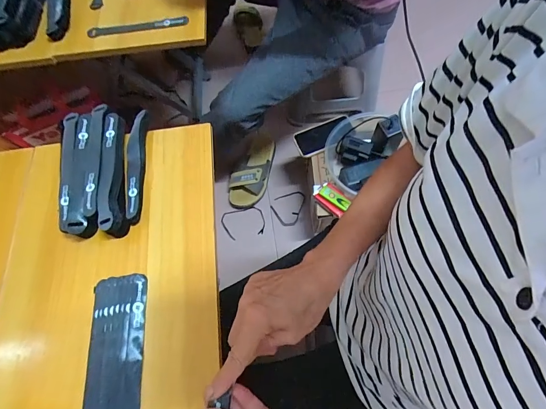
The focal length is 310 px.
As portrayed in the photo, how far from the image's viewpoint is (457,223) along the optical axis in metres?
0.206

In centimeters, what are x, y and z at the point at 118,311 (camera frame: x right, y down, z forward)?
(-20.0, 13.9, 40.6)

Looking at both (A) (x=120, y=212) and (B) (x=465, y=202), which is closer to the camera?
(B) (x=465, y=202)

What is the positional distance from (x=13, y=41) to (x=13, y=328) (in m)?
0.542

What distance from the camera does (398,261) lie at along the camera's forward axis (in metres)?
0.275

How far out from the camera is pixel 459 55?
0.828 feet

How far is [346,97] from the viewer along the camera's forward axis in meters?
1.015

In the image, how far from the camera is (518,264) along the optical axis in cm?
17.4

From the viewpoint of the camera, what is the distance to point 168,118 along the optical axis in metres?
1.065

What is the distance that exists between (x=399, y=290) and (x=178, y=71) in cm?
111.0

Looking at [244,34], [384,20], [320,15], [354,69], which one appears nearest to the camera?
[320,15]

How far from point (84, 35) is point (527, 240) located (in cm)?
74.8

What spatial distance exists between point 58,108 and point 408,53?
1.016 m

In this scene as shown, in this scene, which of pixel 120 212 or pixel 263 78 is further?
pixel 263 78

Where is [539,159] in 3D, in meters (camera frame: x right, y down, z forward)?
(0.128, -0.021, 0.150)

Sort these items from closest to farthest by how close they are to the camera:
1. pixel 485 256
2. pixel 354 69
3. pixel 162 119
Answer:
pixel 485 256
pixel 354 69
pixel 162 119

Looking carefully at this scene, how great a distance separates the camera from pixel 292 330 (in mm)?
280

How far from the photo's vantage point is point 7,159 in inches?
21.31

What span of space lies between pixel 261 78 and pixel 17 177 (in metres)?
0.520

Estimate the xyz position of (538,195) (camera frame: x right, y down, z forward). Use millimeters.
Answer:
(128, -4, 151)

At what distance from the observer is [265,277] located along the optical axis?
12.22 inches

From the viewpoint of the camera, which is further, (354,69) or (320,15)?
(354,69)

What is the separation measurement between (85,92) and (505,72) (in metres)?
0.889
